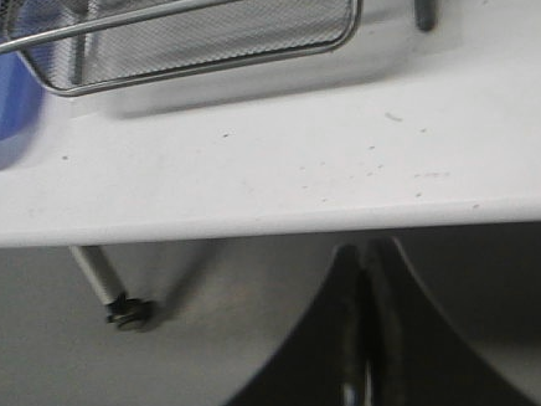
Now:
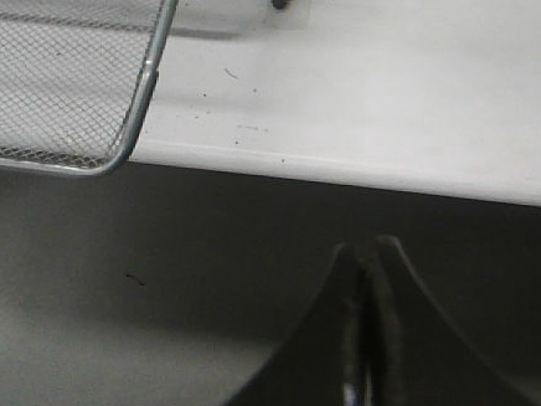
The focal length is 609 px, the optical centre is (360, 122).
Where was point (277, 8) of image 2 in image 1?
[425, 30]
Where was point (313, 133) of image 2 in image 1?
[500, 166]
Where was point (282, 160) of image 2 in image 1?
[472, 205]
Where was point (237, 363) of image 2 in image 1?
hidden
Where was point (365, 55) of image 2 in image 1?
[539, 59]
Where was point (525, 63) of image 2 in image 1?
out of view
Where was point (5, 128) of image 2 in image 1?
[196, 221]
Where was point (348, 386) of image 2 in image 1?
on the gripper
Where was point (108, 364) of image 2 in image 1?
hidden
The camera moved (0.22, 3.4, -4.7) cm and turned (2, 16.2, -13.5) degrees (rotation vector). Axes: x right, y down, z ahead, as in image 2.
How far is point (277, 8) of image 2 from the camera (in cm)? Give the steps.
Match in image 1: (425, 30)
Lens distortion: small
With the camera's turn undone = (425, 30) rotated by (-2, -16.2, 13.5) degrees = (271, 49)
Disparity in y = 49 − 8 = 41 px
Pixels from centre = 49 − 122 = -73 px
Depth = (focal length × move down − pixels from centre × move ahead) ÷ disparity = (609 × 3.4 − (-73) × (-4.7)) ÷ 41 = (2070.6 − 343.1) ÷ 41 = 1727.5 ÷ 41 = 42.1 cm
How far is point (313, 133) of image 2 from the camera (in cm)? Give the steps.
Match in image 1: (500, 166)
Lens distortion: small
With the camera's turn undone = (500, 166) rotated by (-2, -16.2, 13.5) degrees = (311, 197)
Disparity in y = 197 − 133 = 64 px
Pixels from centre = 197 − 122 = 75 px
Depth = (focal length × move down − pixels from centre × move ahead) ÷ disparity = (609 × 3.4 − 75 × (-4.7)) ÷ 64 = (2070.6 − (-352.5)) ÷ 64 = 2423.1 ÷ 64 = 37.9 cm
